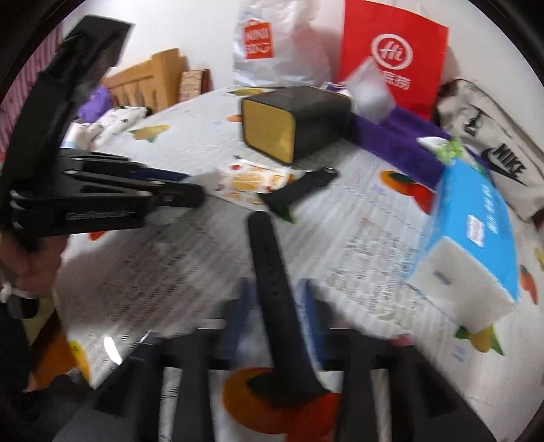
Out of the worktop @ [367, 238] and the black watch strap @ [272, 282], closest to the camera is the black watch strap.
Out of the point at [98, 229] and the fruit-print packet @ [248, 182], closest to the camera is the point at [98, 229].
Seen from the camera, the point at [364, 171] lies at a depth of 21.5 centimeters.
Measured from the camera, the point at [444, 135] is 28.0 centimeters away.
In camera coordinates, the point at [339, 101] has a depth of 20.3 centimeters.
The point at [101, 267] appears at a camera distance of 12.5 centimeters.
